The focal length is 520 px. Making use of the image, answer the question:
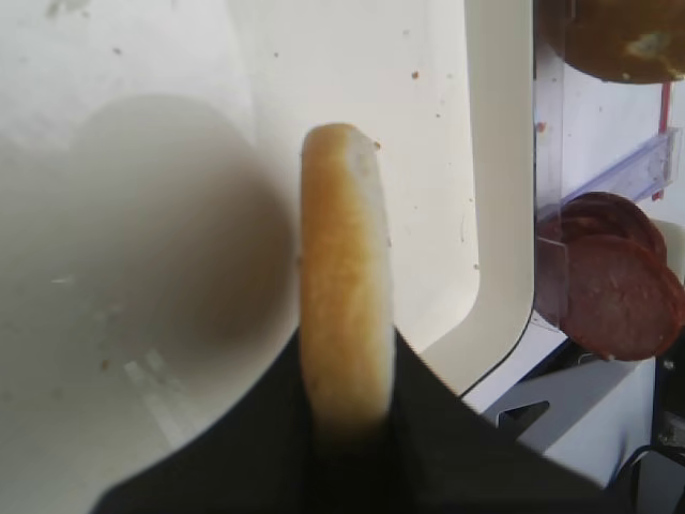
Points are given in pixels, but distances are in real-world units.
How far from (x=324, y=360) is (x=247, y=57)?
0.104 meters

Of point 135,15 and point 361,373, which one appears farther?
point 135,15

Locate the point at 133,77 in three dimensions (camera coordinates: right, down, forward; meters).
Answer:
(-0.053, -0.039, 0.133)

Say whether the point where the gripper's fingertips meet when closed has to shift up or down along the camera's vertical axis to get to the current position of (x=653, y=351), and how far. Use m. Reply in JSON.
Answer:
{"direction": "down", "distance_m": 0.023}

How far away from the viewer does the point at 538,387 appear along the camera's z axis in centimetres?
41.4

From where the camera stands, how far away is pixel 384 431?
7.9 centimetres

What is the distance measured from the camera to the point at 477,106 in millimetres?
215

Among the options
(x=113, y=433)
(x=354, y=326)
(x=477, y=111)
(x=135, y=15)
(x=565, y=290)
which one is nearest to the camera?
(x=354, y=326)

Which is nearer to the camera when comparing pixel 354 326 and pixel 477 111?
pixel 354 326

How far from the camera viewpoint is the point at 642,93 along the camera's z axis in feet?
1.012

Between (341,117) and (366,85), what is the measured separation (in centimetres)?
1.5

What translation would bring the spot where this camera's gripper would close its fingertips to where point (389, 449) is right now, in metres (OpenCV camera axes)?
(0.006, 0.004, -0.043)

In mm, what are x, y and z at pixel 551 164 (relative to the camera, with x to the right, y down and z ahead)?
(87, -28, 219)

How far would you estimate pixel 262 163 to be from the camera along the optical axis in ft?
0.532

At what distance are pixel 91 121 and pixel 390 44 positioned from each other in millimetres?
101

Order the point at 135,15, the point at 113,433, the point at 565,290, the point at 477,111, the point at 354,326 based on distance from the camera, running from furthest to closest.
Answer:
the point at 565,290, the point at 477,111, the point at 113,433, the point at 135,15, the point at 354,326

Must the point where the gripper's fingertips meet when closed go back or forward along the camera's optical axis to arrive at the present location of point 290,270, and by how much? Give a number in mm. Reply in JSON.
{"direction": "forward", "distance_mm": 59}

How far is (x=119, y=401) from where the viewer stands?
0.154 m

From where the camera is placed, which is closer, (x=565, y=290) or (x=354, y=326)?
(x=354, y=326)

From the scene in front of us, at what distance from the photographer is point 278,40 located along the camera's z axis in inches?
6.10

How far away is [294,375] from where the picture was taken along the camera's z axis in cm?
8.9

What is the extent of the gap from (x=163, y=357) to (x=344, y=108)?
0.098m

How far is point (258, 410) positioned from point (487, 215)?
18.0cm

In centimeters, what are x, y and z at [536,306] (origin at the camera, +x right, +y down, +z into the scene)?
(9.6, 3.7, 26.1)

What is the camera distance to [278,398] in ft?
0.266

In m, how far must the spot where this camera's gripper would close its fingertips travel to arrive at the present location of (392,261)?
0.094

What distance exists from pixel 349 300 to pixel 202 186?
0.297 feet
